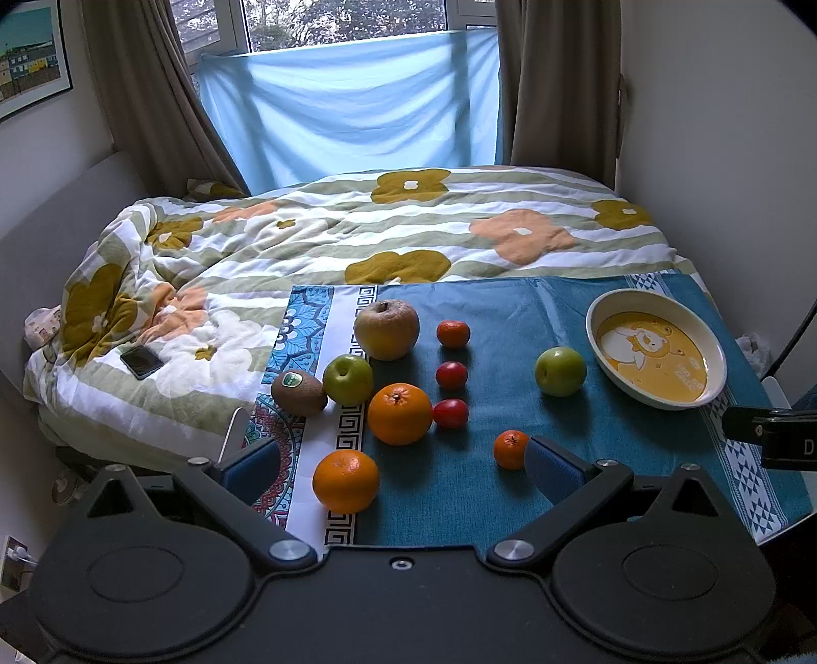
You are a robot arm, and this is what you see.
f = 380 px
Going left to right through the image, is the phone the first of the phone and the green apple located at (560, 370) you would count?
A) no
B) yes
Answer: B
Were the kiwi and the phone swapped, would the camera then see the phone to the right or left of the kiwi?
A) left
B) right
Answer: B
Pulled directly away from the camera, would the green apple lead the way ahead of the phone?
A) no
B) yes
Answer: A
Cropping away the half of the image without the green apple, which half would be kept, right or left?
A) right
B) left
Answer: A
